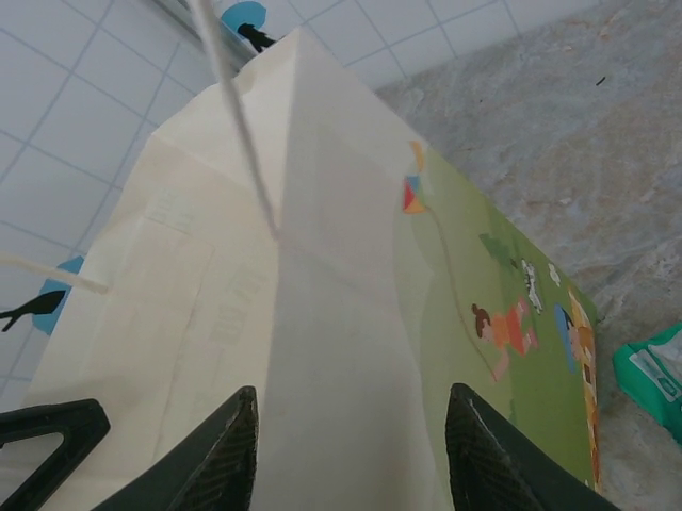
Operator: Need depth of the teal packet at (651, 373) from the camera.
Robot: 0.228 m
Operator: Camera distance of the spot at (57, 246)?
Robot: 0.428 m
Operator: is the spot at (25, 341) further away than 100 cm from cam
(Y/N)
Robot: N
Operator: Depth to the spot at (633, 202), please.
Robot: 0.297 m
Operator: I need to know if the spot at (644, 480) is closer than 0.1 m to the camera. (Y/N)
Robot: N
